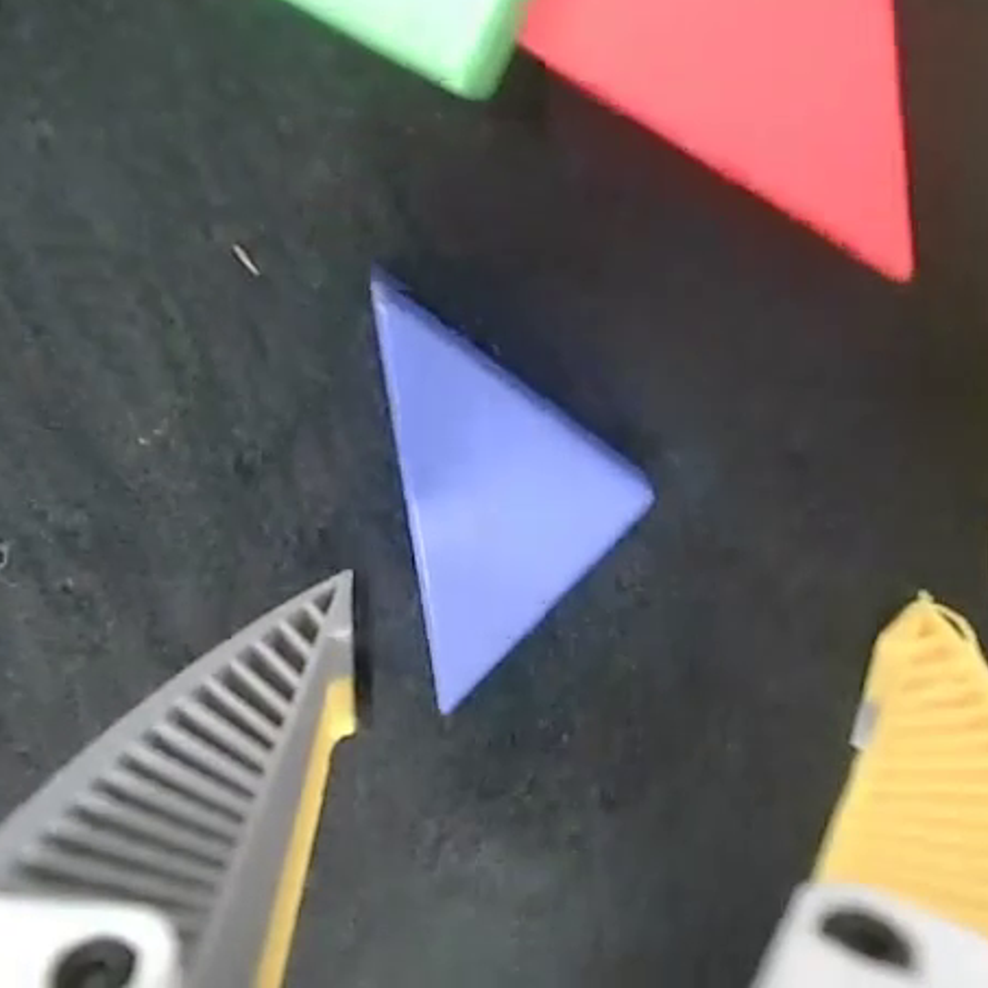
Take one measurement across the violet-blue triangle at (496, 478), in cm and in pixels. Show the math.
Real size: about 3.0 cm
Opposite edges: (404, 494), (623, 458)
Size in the image = sqrt((623 - 404)^2 + (494 - 458)^2) = 222 px
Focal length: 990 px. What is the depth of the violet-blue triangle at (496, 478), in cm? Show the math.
Depth = focal length * real size / size in the image = 990 * 3.0 / 222 = 13.4 cm
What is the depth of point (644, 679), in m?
0.162
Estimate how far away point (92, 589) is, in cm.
15.5
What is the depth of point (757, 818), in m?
0.176
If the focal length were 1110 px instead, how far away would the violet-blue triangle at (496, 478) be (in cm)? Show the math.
Depth = focal length * real size / size in the image = 1110 * 3.0 / 222 = 15.0 cm
